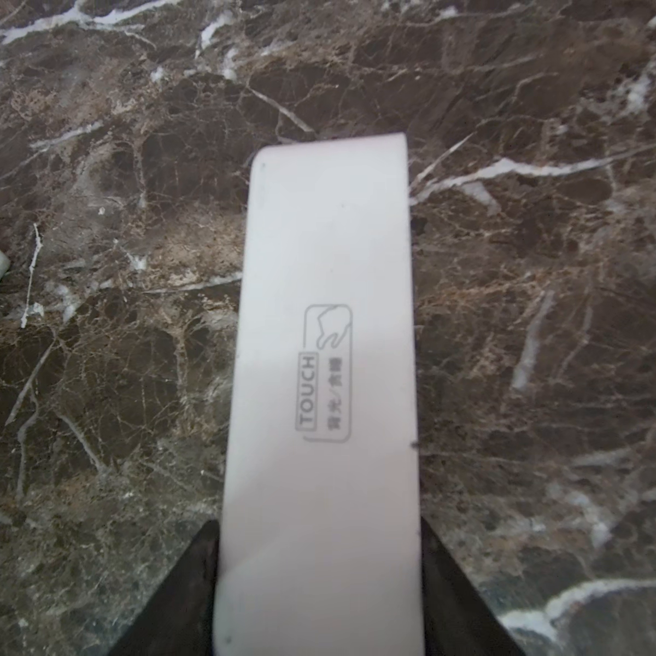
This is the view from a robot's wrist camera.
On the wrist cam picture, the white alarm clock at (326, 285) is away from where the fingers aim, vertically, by 5.5 cm up.
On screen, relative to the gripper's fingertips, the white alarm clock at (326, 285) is higher.
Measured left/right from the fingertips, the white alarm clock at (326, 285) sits 0.3 cm to the right.
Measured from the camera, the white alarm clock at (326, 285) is 9.4 cm away.
